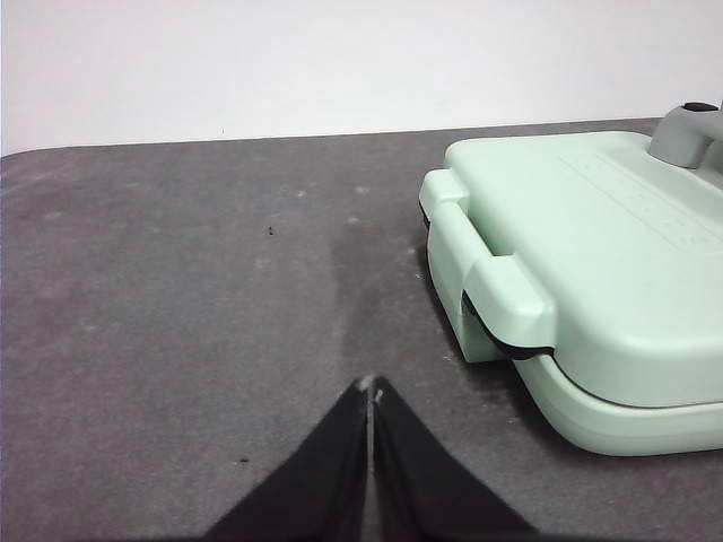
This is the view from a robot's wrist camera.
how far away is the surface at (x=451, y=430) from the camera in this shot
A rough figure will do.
0.27 m
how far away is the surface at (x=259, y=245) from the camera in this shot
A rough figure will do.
0.44 m
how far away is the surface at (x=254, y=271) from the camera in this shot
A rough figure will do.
0.40 m
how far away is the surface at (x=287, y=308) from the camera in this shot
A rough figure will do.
0.36 m
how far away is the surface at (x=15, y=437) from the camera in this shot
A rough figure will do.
0.27 m
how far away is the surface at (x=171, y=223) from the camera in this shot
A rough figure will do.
0.48 m
